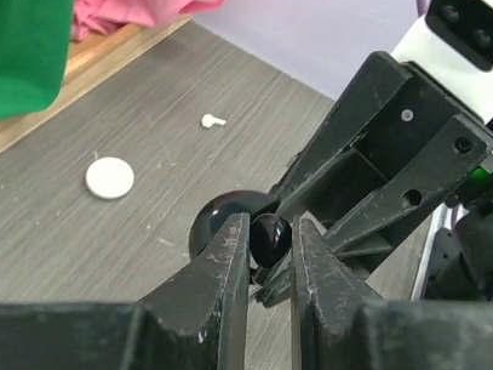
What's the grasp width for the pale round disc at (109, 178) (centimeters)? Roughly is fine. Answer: About 5 cm, judging by the image.
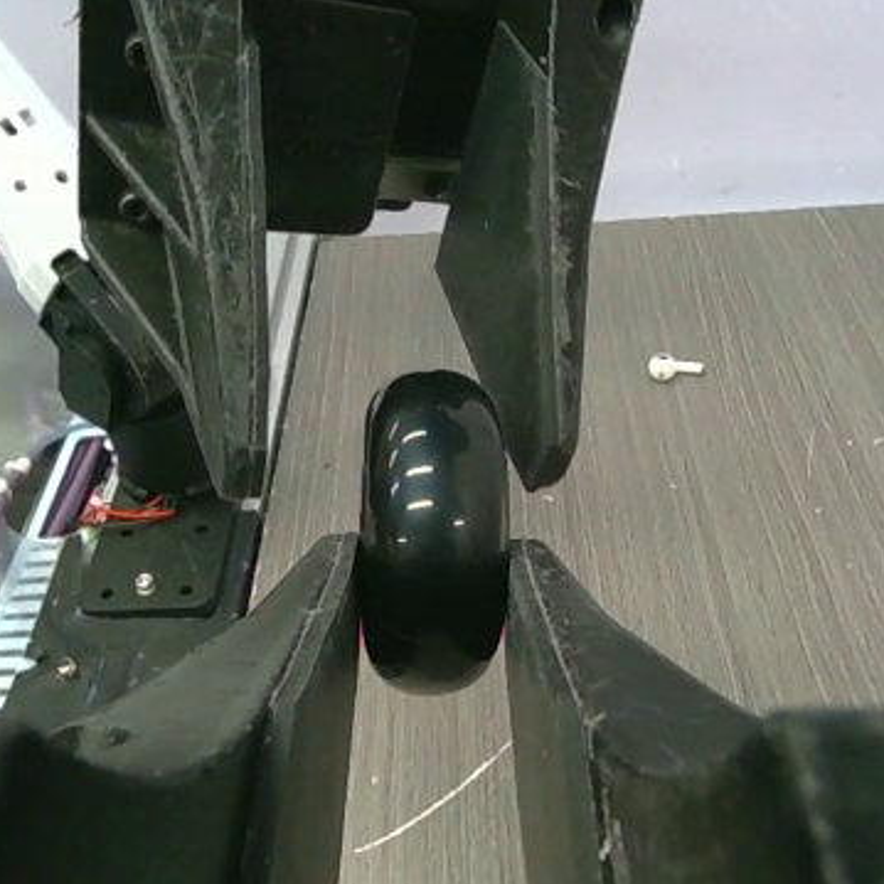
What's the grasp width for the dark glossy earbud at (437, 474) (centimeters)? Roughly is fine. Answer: About 2 cm, judging by the image.
